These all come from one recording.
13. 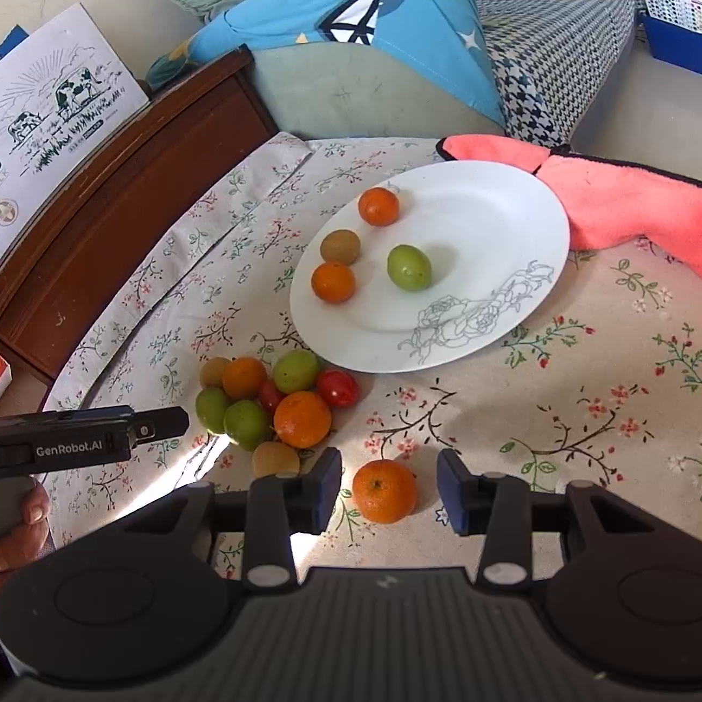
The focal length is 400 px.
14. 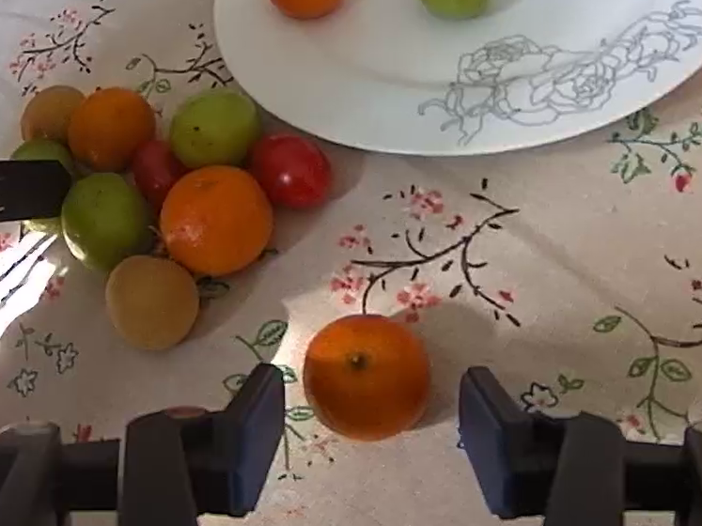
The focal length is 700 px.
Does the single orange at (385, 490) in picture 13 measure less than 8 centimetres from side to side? Yep
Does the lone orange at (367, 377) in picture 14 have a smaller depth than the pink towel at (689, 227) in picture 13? Yep
